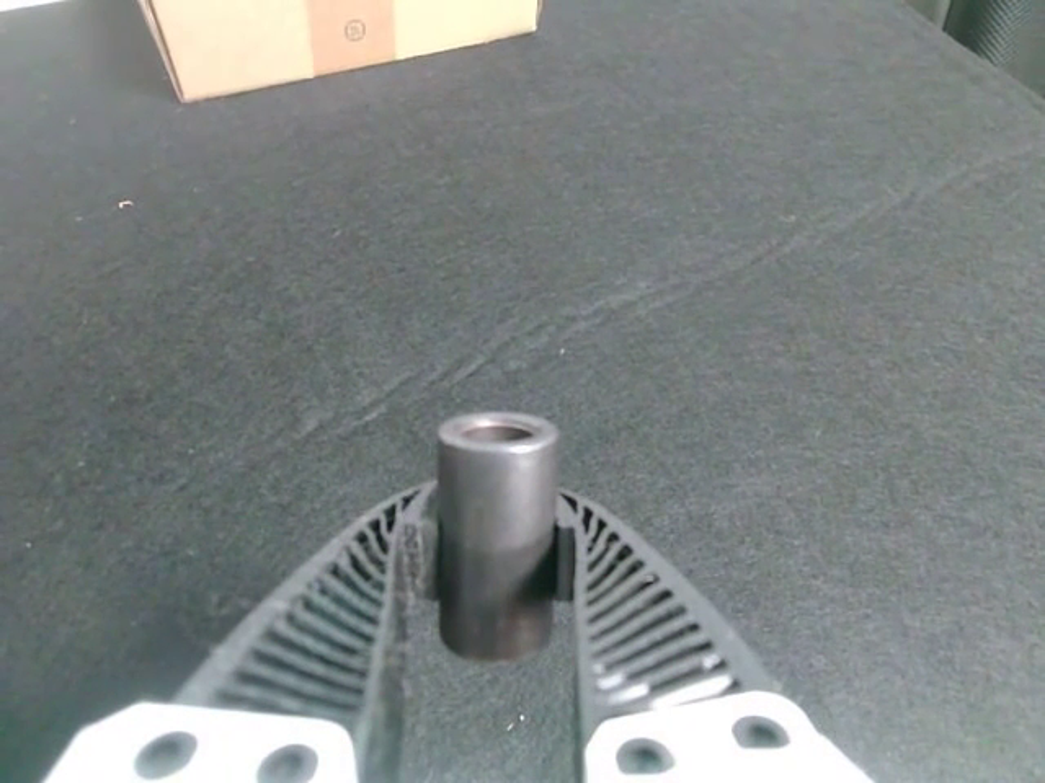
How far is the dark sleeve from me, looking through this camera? 4 inches.
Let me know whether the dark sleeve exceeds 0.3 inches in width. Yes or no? Yes.
